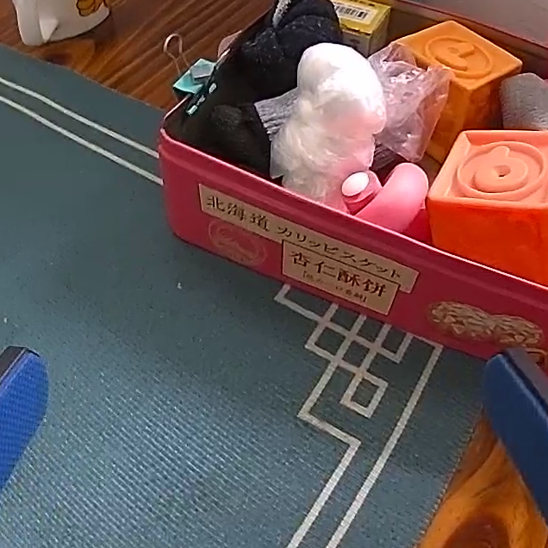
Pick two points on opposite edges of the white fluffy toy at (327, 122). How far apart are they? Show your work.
Actual size ≈ 3.6 cm
Endpoints: (289, 109), (375, 139)
Size in the image = √((375 − 289)² + (139 − 109)²) = 91 px
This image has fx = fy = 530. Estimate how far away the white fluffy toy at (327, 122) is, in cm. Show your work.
Depth = focal length × actual size / size in the image = 530 × 3.6 / 91 = 21.0 cm
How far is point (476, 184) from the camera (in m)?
0.192
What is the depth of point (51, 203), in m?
0.264
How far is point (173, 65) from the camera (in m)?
0.349
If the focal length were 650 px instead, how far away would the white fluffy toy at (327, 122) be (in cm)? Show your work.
Depth = focal length × actual size / size in the image = 650 × 3.6 / 91 = 25.7 cm
